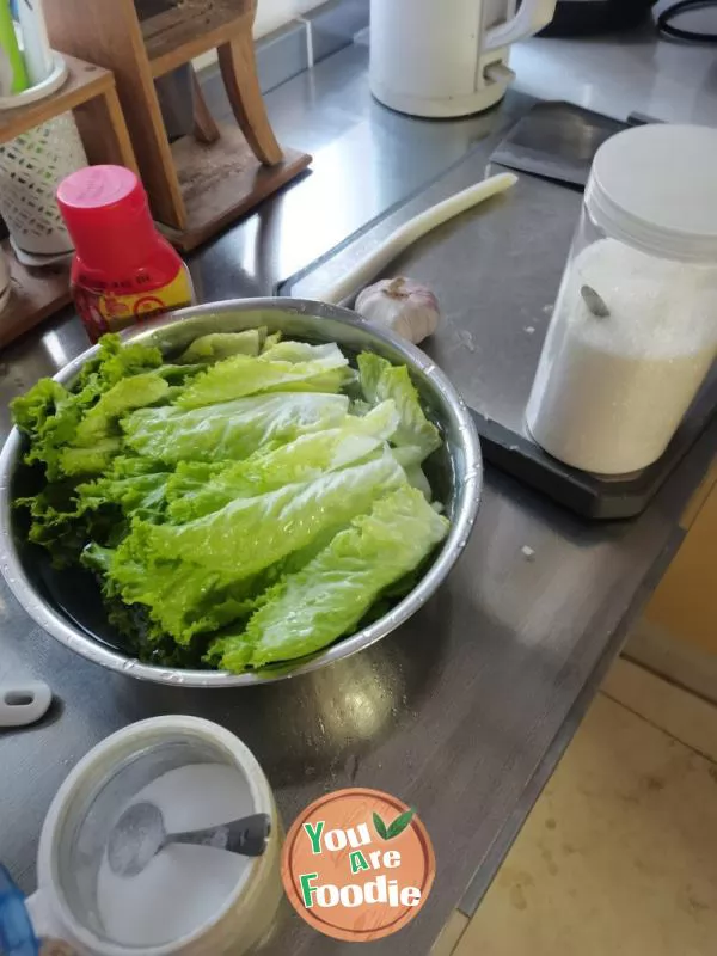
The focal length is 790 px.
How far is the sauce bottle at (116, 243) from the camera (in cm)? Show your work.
Opposite edges: (84, 168), (143, 319)
Real span across the view ≈ 13.7 cm
Span in the image = √((143 − 84)² + (319 − 168)²) = 162 px
Depth = focal length × real span ÷ span in the image = 790 × 13.7 ÷ 162 = 66.8 cm
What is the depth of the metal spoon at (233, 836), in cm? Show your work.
Opposite edges: (107, 844), (270, 819)
Real span across the view ≈ 10.0 cm
Span in the image = √((270 − 107)² + (844 − 819)²) = 165 px
Depth = focal length × real span ÷ span in the image = 790 × 10.0 ÷ 165 = 47.9 cm
